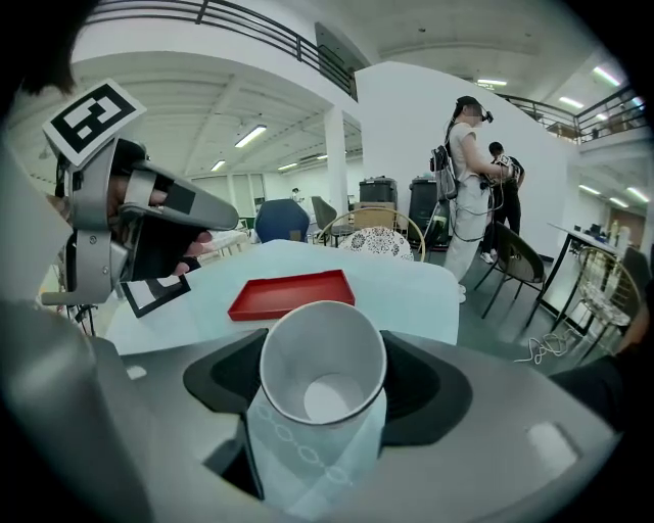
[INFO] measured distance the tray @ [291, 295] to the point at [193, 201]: 20.1 cm.
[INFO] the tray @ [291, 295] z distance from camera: 26.0 cm.
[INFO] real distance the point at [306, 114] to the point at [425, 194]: 275.8 cm.
